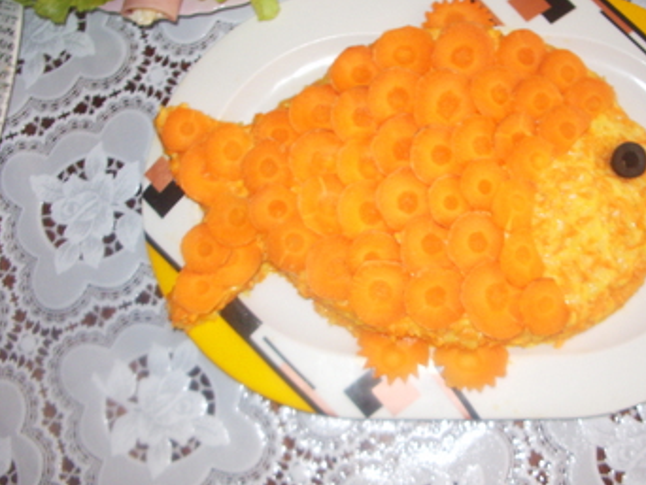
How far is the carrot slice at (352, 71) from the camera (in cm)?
46.9
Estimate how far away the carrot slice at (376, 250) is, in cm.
43.4
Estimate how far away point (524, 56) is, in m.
0.47
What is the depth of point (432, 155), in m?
0.44
